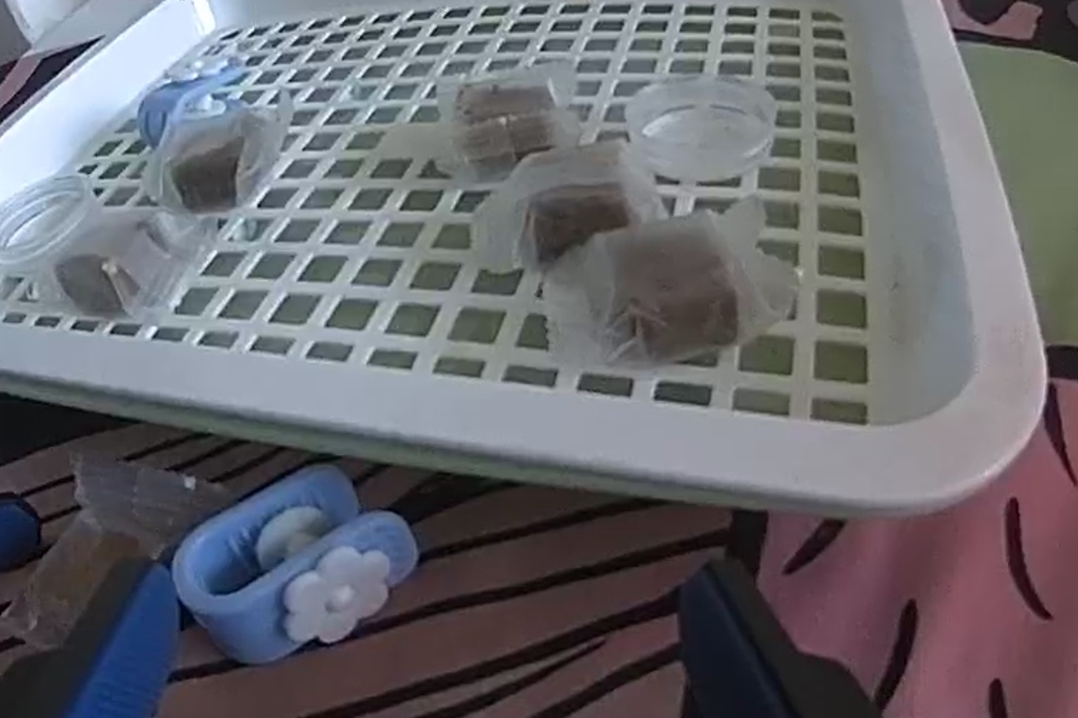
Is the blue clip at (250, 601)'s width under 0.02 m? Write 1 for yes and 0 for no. 0
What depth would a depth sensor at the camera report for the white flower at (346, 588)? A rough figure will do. ~0.15 m
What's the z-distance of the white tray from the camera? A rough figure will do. ~0.20 m
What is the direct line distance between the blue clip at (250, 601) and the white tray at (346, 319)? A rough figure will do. ~0.08 m
